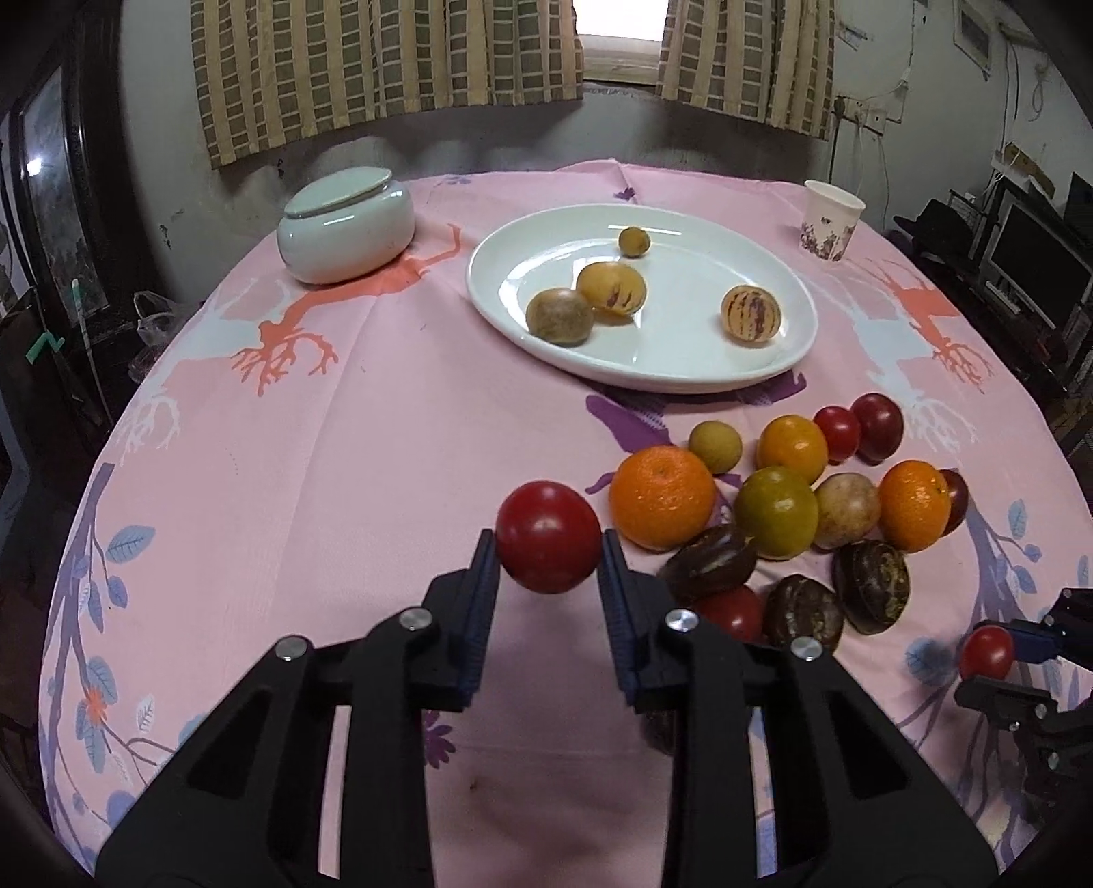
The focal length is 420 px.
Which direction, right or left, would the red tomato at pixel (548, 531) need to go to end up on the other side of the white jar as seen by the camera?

left

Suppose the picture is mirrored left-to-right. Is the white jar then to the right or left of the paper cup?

right

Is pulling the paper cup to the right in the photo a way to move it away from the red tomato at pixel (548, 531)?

yes

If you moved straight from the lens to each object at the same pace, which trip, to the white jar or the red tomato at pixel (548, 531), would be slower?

the white jar

